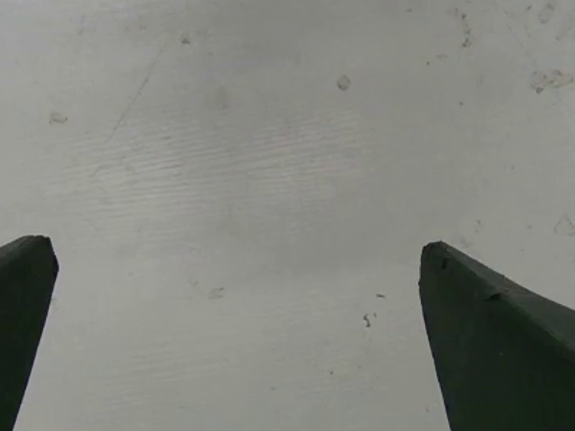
camera-to-spot at 384,265 distance - 13 inches.
3D distance between the spot at 118,379 and the spot at 496,248 - 9 inches.
measured depth of the spot at 392,312 - 14 inches.
